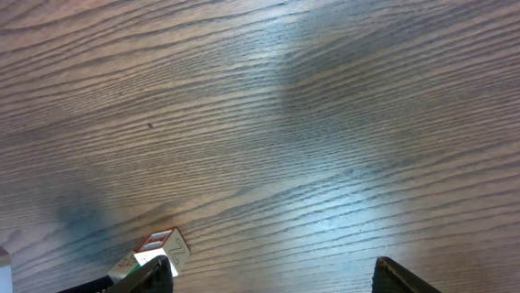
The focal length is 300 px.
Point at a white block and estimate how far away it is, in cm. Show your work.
Pixel: (164, 243)
Edge pixels: (144, 241), (188, 256)
Apparent size = sqrt((188 - 144)^2 + (256 - 241)^2) = 46 px
True size: about 4.2 cm
Depth = focal length * true size / apparent size = 300 * 4.2 / 46 = 27.4 cm
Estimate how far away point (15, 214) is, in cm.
29.7
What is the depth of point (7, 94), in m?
0.24
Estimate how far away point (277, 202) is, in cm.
24.2
